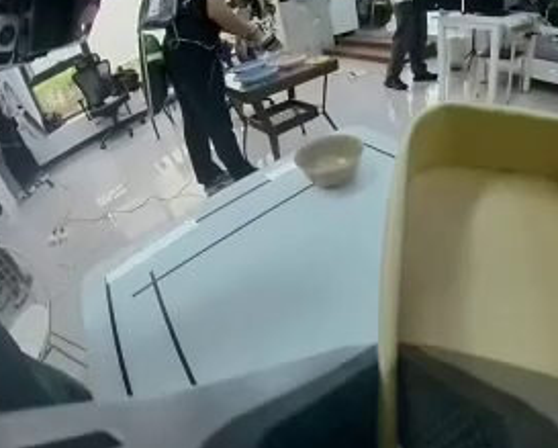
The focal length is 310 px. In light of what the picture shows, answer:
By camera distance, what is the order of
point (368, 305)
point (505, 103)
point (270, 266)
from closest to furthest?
point (368, 305) < point (270, 266) < point (505, 103)

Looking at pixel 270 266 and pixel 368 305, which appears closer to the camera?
pixel 368 305

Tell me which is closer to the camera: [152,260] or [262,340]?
[262,340]

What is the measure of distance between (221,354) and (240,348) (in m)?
0.022

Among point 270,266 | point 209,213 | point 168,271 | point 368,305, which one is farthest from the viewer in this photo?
point 209,213

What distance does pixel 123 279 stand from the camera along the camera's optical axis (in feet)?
1.616

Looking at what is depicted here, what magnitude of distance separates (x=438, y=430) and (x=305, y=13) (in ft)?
17.633

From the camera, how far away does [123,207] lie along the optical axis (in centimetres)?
264.3

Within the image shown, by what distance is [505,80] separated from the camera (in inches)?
89.93

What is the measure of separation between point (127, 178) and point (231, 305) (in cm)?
303.0

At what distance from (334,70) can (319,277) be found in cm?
169.3

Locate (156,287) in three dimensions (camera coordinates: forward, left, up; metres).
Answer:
(0.457, 0.176, -0.090)

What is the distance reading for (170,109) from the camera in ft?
13.749

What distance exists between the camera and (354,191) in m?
0.474

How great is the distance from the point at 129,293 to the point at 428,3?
2794 mm

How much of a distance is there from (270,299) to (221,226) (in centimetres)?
18.0

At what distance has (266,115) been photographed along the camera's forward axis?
174.7 centimetres

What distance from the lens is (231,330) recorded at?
0.364 meters

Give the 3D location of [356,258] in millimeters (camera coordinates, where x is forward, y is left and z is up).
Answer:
(376, -94, -45)

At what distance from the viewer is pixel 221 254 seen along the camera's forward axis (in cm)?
46.3

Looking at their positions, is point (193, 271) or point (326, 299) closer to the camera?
point (326, 299)

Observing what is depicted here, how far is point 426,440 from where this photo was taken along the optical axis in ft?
0.245

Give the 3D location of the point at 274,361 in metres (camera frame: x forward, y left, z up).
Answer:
(0.317, 0.010, -0.140)
